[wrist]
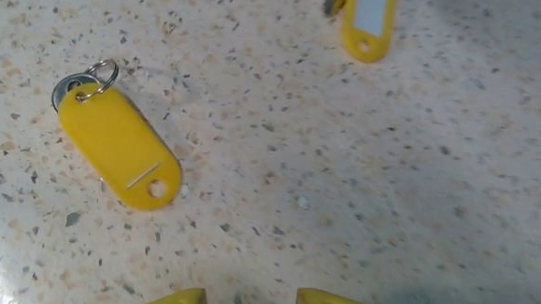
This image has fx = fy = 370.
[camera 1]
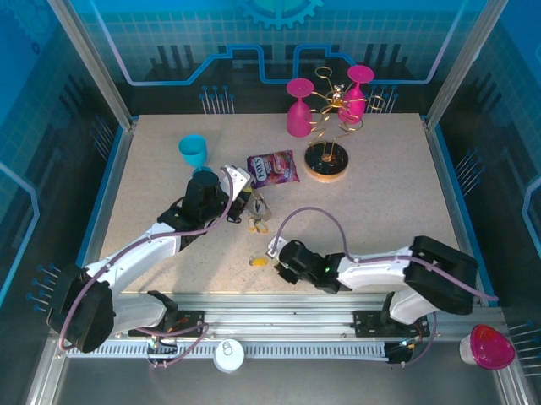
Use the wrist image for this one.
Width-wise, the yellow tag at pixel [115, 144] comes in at 0.022 m.
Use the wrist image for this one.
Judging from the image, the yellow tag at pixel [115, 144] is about 0.049 m long.
